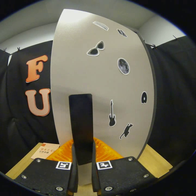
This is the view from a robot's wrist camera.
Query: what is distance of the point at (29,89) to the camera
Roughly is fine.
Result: 590 mm.
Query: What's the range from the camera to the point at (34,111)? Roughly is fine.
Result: 599 mm.
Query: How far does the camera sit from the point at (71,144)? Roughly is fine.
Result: 116 mm.
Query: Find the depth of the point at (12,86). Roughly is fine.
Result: 548 mm.
